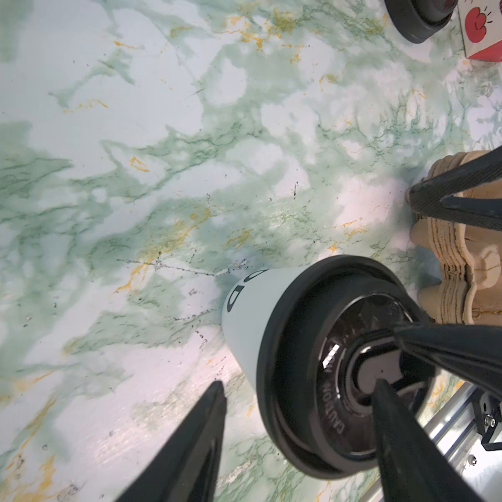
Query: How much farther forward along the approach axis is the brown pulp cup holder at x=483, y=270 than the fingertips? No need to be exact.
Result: 17cm ahead.
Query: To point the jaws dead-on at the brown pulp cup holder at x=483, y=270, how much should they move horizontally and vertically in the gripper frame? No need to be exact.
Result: To line the gripper up with the brown pulp cup holder at x=483, y=270 in its own frame, it should move 18cm to the right and 6cm down.
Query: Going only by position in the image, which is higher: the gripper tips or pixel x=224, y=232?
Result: In the image, pixel x=224, y=232 appears higher than the gripper tips.
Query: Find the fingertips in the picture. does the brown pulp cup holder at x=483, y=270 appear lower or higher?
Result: In the picture, the brown pulp cup holder at x=483, y=270 appears higher than the fingertips.
